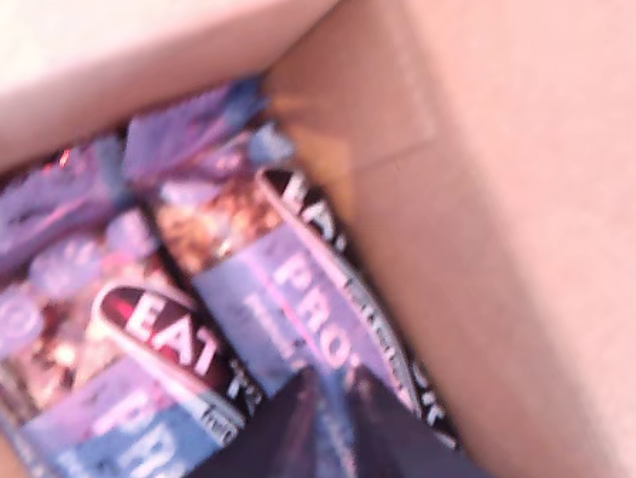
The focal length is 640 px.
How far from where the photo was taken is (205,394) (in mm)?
131

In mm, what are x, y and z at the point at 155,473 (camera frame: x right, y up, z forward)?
(-32, -46, 126)

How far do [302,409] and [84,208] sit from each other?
59mm

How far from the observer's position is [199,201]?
0.432ft

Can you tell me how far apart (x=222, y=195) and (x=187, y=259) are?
15 millimetres

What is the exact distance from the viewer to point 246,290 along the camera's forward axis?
131 mm

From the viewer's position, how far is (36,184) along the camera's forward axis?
4.92 inches

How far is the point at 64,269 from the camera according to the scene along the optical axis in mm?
126

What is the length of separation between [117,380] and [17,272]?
2.9cm

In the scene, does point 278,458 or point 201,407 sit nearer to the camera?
point 278,458

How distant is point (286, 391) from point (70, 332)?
4.4 cm

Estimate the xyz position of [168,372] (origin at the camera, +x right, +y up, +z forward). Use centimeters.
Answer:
(-3.0, -2.7, 12.8)

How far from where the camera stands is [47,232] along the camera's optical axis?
4.98 inches

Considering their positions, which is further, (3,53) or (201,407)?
(201,407)

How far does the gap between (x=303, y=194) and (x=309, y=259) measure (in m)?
0.01

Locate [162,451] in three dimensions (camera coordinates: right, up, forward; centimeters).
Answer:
(-3.1, -4.2, 12.7)

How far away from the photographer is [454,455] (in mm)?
92

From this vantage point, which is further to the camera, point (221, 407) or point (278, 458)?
point (221, 407)

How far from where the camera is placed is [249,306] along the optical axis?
132 mm

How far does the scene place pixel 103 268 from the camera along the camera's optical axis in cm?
12.8
